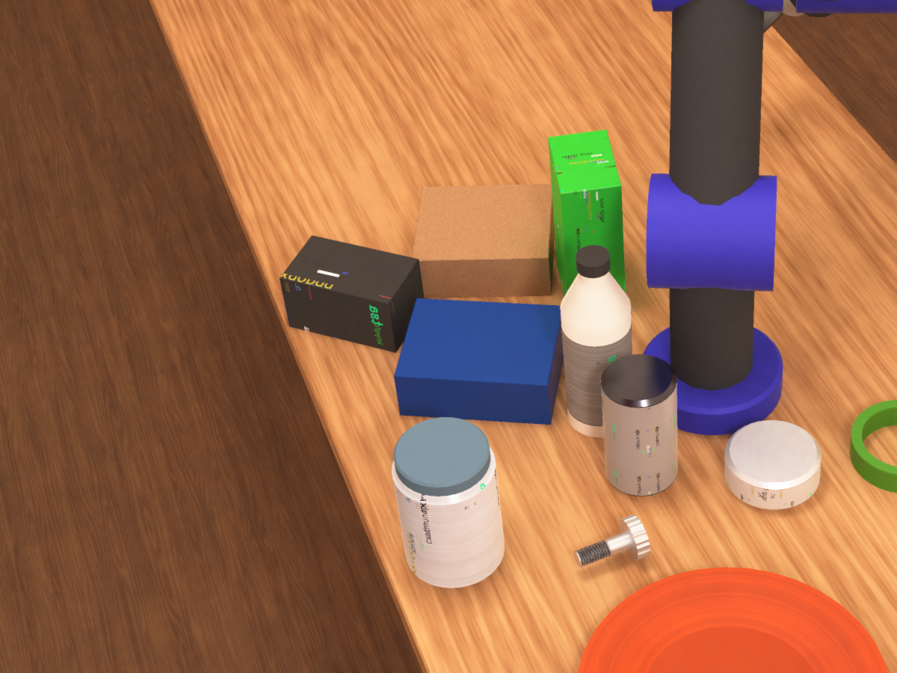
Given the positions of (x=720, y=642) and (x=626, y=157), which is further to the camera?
(x=626, y=157)

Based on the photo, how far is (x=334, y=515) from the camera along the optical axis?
2.53 m

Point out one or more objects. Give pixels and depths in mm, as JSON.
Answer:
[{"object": "box", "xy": [351, 292], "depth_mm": 1781}, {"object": "can", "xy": [772, 464], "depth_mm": 1606}]

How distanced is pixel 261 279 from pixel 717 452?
138.4cm

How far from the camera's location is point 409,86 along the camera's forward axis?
7.054ft

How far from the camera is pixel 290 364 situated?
9.089 feet

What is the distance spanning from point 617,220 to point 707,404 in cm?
20.1

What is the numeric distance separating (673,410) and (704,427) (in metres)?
0.10

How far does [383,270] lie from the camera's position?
1.80 metres

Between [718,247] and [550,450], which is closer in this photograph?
[718,247]

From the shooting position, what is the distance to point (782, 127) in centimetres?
202.3

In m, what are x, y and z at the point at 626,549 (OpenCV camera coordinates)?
(0.155, 0.185, 1.575)

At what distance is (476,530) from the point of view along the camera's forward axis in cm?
153.4

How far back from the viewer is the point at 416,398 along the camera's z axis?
5.655ft

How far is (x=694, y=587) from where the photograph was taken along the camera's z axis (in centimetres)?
153.9

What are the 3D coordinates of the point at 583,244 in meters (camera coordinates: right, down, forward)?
(0.131, -0.089, 1.753)

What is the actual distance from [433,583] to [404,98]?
746 mm

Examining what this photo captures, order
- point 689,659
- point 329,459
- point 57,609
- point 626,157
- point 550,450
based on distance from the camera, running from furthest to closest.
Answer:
point 329,459 > point 57,609 > point 626,157 > point 550,450 > point 689,659
